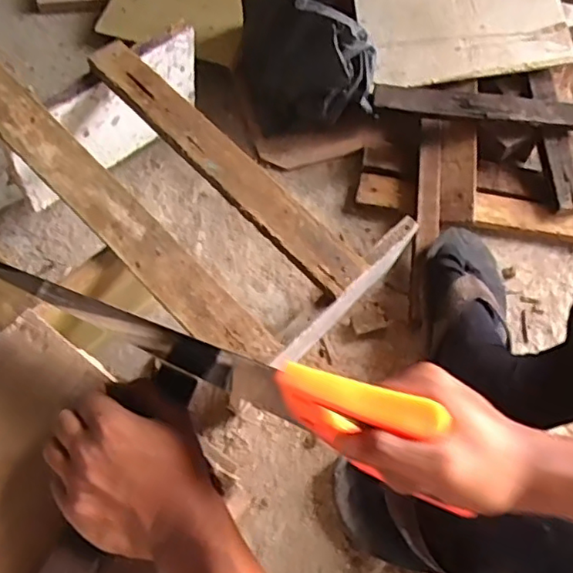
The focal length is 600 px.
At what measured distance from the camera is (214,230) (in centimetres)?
77.9

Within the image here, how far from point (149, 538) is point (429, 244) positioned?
0.490m

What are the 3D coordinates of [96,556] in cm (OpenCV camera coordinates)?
(-12.3, 17.5, 38.8)

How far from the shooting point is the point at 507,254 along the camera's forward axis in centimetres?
76.2

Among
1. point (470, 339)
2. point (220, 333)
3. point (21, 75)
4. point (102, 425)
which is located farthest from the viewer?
point (21, 75)

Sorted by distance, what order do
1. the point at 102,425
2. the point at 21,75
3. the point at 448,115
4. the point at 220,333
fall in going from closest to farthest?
the point at 102,425, the point at 220,333, the point at 448,115, the point at 21,75

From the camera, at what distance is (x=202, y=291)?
0.537 m

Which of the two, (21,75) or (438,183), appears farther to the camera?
(21,75)

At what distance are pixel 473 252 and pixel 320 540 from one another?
0.366 meters

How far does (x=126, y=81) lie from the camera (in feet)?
2.046

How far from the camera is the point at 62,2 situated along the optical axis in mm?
897

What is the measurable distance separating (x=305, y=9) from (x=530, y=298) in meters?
0.459

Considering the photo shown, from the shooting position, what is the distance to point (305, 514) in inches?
24.99

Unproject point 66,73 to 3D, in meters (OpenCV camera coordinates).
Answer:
(-0.319, -0.308, 0.866)

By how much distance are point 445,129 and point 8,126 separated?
517mm

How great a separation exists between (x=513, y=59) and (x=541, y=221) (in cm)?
21.8

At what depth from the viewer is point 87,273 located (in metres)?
0.541

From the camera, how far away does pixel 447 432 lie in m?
0.320

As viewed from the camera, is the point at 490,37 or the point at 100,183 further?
the point at 490,37

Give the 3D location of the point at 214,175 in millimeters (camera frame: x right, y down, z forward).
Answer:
(-71, -110, 590)

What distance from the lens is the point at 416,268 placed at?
728 millimetres

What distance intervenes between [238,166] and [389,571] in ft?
1.489
